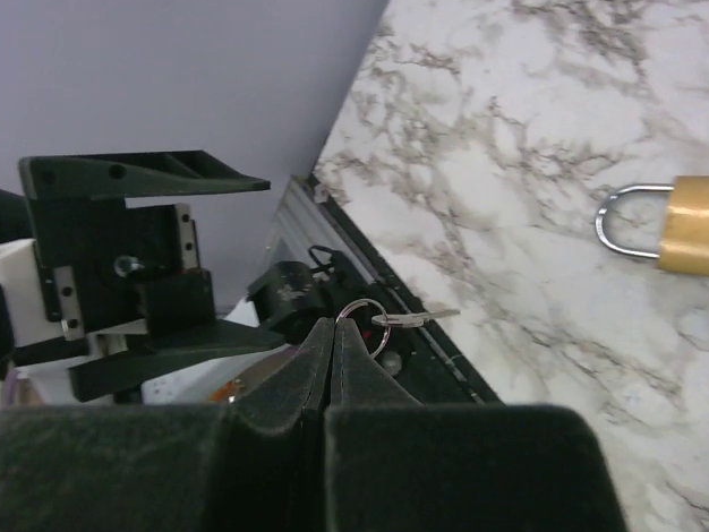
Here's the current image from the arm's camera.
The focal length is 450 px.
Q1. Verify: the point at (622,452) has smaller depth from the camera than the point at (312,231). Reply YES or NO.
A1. YES

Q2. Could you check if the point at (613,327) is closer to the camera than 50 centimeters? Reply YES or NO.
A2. YES

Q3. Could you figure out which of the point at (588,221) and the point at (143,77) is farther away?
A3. The point at (143,77)

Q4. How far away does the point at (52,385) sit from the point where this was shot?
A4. 38.7 centimeters

